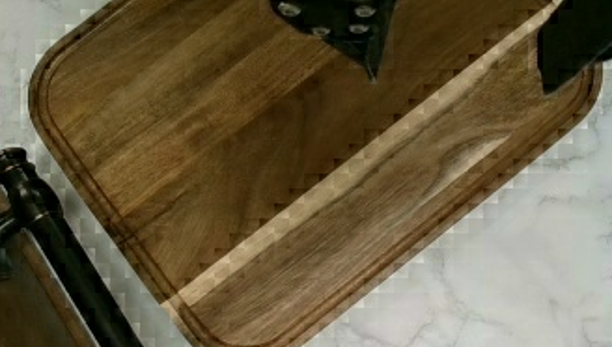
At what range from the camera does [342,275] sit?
431 mm

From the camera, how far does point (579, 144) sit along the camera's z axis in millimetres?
446

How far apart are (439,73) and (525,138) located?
3.29 inches

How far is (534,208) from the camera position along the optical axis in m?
0.441

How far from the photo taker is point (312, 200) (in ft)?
1.449

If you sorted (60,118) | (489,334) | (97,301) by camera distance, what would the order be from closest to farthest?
(97,301)
(489,334)
(60,118)

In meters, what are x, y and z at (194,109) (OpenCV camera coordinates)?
(-0.086, -0.050, 0.459)

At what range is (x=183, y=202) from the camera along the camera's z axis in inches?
17.68

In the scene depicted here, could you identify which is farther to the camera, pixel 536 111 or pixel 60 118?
pixel 60 118

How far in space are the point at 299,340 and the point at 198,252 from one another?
101mm

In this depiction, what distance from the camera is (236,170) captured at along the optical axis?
0.449m

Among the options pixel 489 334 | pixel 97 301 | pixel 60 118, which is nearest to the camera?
pixel 97 301

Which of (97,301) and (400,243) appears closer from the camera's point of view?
(97,301)

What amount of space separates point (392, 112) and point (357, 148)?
0.129 ft

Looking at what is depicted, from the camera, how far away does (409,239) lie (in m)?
0.431

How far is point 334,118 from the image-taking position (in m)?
0.448

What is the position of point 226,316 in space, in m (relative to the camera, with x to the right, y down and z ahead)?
(-0.059, 0.107, 0.435)

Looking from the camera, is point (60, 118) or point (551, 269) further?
point (60, 118)

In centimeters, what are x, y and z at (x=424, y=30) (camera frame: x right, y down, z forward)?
(9.4, -11.3, 45.2)

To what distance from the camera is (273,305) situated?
43.3 cm

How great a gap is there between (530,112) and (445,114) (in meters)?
0.067

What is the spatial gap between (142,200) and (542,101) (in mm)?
318

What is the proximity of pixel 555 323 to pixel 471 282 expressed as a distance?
7.0cm
